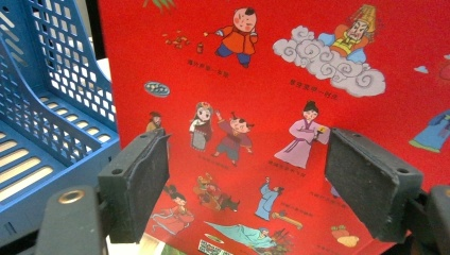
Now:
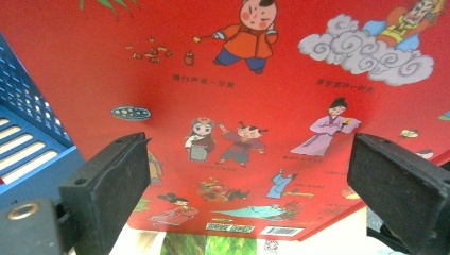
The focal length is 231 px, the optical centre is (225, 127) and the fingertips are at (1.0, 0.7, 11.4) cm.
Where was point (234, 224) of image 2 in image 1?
[224, 250]
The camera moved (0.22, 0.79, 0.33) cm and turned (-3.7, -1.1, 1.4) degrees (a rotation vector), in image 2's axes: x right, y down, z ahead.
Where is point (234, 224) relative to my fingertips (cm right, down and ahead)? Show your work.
In image 1: (224, 250)
Lens distortion: small
Corrected for the turn = (224, 250) rotated by (3.7, 1.1, -1.4) degrees = (231, 231)
Shift in y = 231 - 224 = 7 px, too small to triangulate
Depth by eye ≈ 20.4 cm
Right of the camera = (x - centre x) * depth / focal length = (234 - 225) * 20.4 / 231 = 0.8 cm
Down from the camera = (y - centre y) * depth / focal length = (224 - 127) * 20.4 / 231 = 8.6 cm
Offset = (right, down, depth) - fingertips = (0.8, 8.6, 20.4) - (1.0, 0.7, 11.4) = (-0.2, 7.9, 9.0) cm
Between the fingers? no
